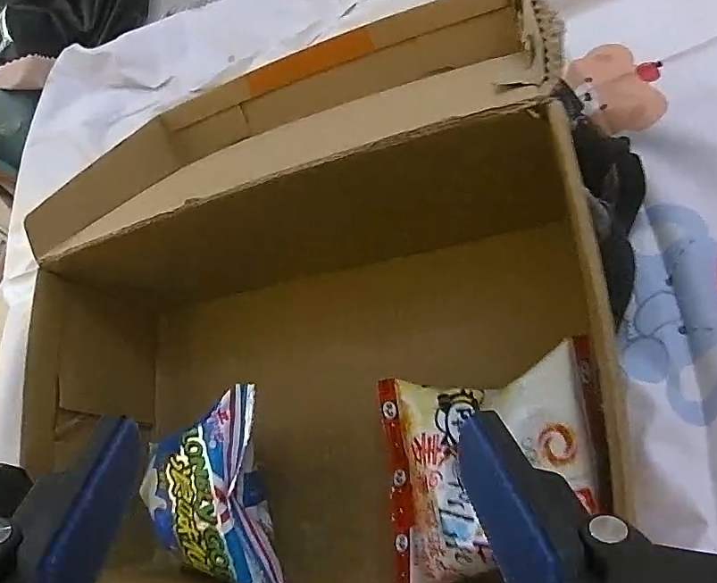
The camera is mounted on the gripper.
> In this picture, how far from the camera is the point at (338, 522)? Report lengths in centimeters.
25.9 cm.
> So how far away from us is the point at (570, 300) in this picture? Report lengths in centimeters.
25.2 cm.
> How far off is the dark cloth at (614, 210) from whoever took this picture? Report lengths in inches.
9.8 in.
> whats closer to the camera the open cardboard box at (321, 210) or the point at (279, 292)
The open cardboard box at (321, 210).
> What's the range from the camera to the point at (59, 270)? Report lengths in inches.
11.2 in.
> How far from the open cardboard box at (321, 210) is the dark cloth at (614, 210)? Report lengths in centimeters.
14.3 cm.
